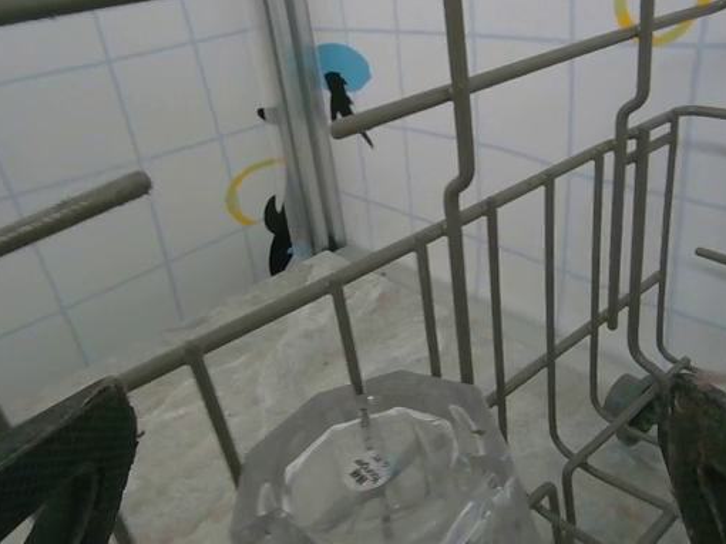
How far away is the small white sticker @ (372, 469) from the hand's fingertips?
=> 46 millimetres
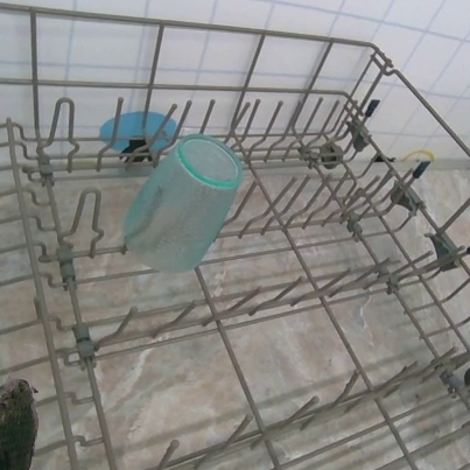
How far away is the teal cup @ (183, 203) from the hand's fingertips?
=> 253 millimetres
